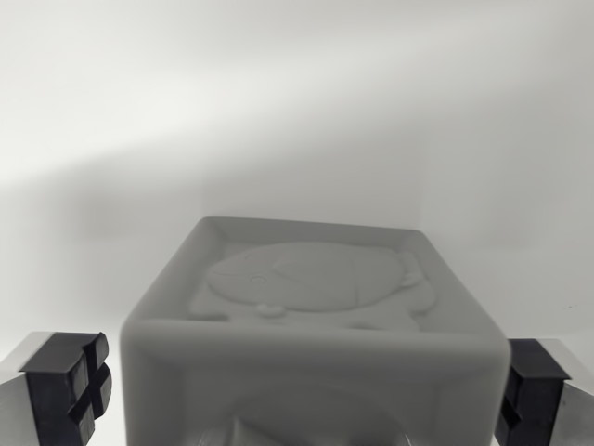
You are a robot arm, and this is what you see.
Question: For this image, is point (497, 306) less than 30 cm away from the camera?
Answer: Yes

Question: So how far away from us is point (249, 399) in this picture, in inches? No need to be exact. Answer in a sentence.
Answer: Point (249, 399) sits 3 in from the camera.

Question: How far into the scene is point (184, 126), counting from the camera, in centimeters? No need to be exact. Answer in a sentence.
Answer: Point (184, 126) is at a depth of 11 cm.

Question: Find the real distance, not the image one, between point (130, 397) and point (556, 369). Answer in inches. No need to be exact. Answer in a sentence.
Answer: The distance separating point (130, 397) and point (556, 369) is roughly 3 in.

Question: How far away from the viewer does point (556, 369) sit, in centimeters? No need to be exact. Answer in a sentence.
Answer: Seen from the camera, point (556, 369) lies at a depth of 9 cm.

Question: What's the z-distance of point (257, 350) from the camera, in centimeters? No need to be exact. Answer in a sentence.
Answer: Point (257, 350) has a depth from the camera of 7 cm.

